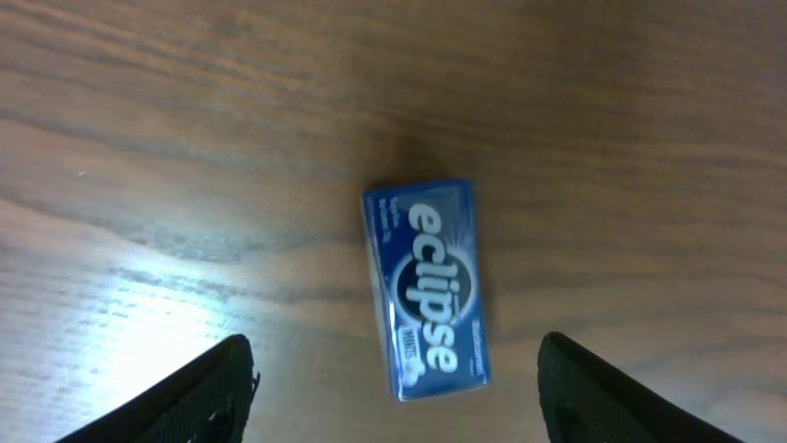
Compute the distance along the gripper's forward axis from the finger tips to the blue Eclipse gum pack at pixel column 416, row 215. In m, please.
0.054

